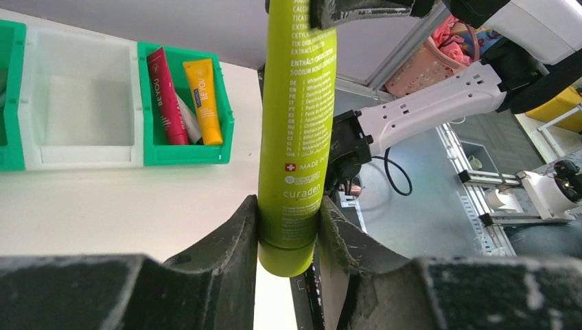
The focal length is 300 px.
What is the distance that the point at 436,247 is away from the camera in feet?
2.008

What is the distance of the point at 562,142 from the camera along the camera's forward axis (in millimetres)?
3385

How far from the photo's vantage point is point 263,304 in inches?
15.87

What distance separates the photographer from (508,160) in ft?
8.943

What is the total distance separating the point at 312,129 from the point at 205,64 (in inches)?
16.83

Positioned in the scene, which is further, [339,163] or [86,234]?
[339,163]

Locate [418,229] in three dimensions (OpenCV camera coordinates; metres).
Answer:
(0.264, 0.132, 0.616)

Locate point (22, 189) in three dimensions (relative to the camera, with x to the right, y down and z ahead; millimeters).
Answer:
(-318, 28, 345)

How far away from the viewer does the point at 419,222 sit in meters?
0.629

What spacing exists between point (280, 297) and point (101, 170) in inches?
11.86

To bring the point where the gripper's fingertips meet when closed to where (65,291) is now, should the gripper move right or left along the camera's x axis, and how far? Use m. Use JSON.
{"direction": "left", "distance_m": 0.023}

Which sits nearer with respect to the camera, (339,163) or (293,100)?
(293,100)

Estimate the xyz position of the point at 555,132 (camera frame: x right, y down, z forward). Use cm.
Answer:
(310.8, -39.7, 345.0)

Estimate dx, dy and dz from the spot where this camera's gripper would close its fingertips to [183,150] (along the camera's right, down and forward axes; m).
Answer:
(-0.153, -0.039, 0.267)

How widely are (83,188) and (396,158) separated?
2.009 feet

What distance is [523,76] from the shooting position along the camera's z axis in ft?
1.220

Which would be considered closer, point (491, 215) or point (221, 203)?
point (221, 203)

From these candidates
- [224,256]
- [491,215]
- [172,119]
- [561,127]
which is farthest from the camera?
[561,127]

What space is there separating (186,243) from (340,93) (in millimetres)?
518

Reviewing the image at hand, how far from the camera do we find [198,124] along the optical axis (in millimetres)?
459

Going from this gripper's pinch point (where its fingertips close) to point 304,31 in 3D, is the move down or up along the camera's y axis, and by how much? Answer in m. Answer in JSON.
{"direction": "up", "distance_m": 0.056}

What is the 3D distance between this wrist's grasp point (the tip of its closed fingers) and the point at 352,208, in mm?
428

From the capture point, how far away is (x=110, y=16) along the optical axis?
0.539m

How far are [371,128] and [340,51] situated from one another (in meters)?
0.350

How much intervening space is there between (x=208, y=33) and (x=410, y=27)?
46.2 cm

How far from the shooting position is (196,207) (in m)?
0.428

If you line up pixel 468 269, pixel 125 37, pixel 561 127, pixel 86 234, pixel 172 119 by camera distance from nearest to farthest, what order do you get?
pixel 468 269, pixel 86 234, pixel 172 119, pixel 125 37, pixel 561 127
